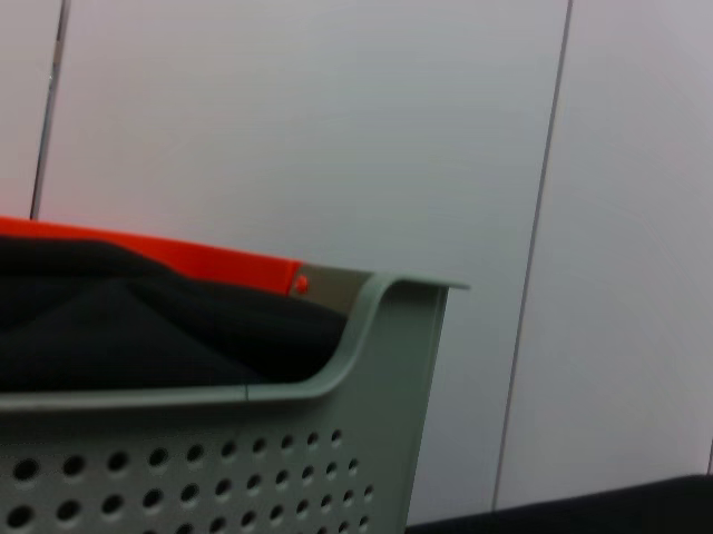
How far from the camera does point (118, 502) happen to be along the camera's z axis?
0.533 feet

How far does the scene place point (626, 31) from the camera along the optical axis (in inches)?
25.44

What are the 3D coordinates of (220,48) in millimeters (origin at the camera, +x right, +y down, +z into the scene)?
(-79, -137, 420)

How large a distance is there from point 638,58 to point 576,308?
9.87 inches

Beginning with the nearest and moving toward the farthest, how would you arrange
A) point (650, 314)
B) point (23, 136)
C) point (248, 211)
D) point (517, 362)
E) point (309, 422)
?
1. point (309, 422)
2. point (23, 136)
3. point (248, 211)
4. point (517, 362)
5. point (650, 314)

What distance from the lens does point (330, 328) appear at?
0.692ft

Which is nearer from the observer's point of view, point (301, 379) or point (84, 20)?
point (301, 379)

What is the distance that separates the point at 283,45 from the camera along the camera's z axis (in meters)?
0.443

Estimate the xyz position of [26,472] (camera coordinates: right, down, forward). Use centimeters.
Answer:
(-6.9, 4.3, 14.6)

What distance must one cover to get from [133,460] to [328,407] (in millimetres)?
63

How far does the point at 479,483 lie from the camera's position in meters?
0.592

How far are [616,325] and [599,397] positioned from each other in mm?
74

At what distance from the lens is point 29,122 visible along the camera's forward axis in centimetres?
37.0

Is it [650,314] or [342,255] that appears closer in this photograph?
[342,255]

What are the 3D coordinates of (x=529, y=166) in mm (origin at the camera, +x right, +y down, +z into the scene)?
(157, -90, 591)

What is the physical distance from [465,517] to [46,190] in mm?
420

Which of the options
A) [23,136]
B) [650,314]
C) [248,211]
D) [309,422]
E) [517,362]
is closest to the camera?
[309,422]

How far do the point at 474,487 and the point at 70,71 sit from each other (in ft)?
1.473

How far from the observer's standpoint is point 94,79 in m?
0.384

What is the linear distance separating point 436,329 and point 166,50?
25.9 cm

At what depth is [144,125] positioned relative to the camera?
0.402 metres

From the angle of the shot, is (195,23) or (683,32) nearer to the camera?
(195,23)

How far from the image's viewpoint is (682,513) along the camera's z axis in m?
0.694
